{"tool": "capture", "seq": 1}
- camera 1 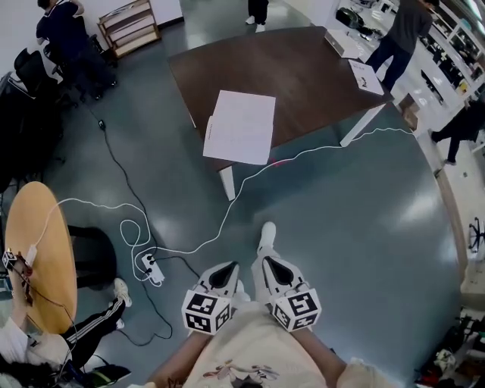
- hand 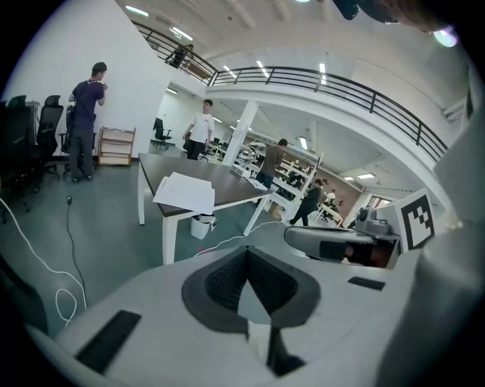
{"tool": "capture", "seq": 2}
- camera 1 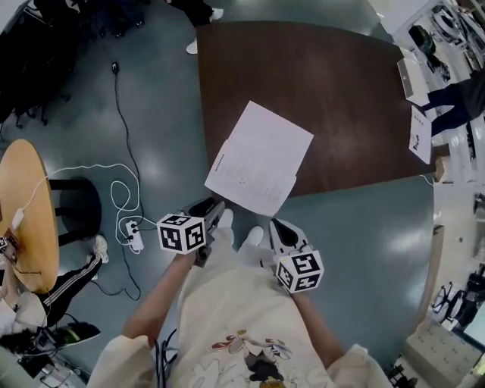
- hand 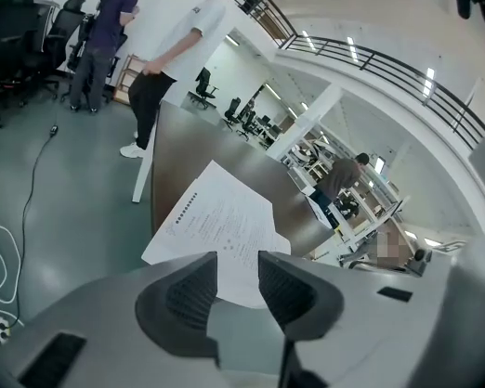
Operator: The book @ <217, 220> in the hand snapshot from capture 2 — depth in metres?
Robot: ~0.25 meters.
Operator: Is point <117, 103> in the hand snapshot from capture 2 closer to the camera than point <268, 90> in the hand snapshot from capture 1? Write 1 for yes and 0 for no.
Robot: 1
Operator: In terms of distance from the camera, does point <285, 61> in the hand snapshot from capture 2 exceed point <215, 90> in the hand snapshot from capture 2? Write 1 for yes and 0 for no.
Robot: 0
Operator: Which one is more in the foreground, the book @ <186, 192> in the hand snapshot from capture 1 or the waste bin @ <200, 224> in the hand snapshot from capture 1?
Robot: The book.
